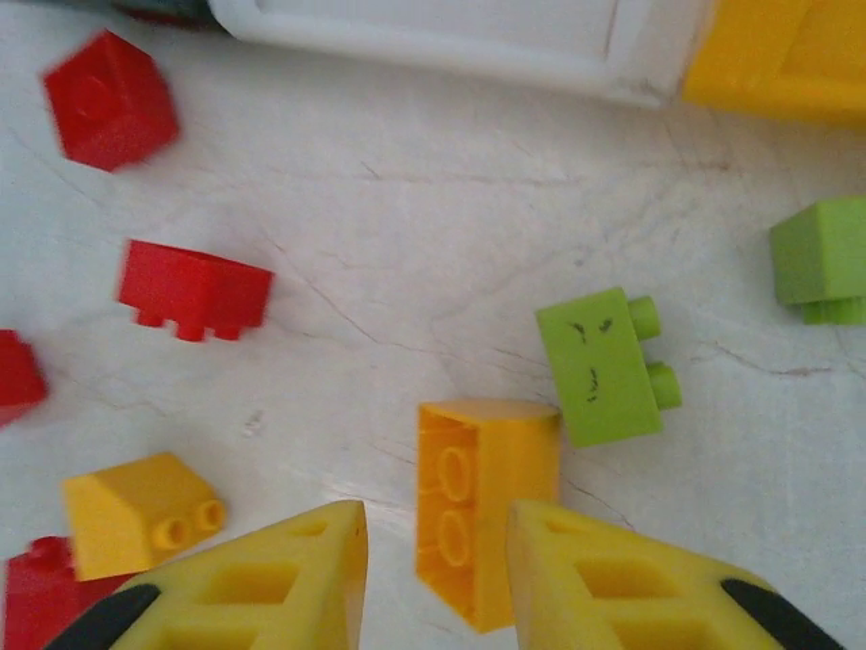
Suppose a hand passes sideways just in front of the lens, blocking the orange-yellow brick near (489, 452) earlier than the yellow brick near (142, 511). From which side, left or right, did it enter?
right
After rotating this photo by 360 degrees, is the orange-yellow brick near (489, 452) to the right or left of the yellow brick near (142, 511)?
right
